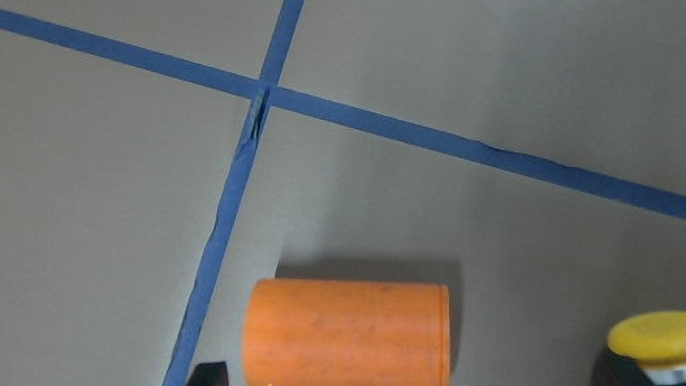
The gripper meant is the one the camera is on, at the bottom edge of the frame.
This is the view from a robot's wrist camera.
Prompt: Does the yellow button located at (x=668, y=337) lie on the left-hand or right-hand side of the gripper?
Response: right

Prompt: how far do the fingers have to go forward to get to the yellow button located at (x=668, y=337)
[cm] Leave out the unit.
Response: 6.3

